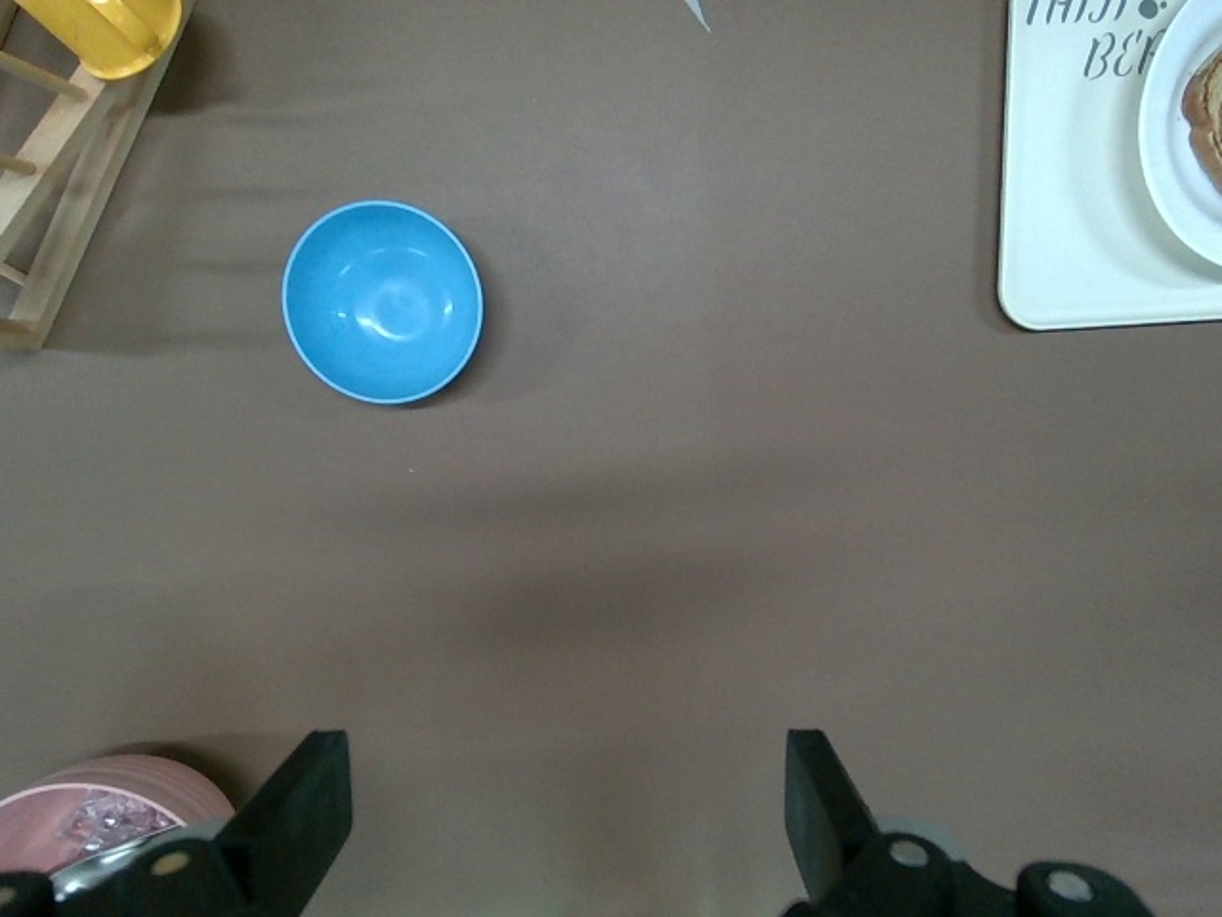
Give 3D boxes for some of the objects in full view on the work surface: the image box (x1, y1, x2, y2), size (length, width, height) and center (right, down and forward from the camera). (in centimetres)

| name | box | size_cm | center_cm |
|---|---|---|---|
| blue bowl | [283, 201, 483, 405] | [13.4, 13.0, 4.0] | [-15.8, -11.0, 53.0] |

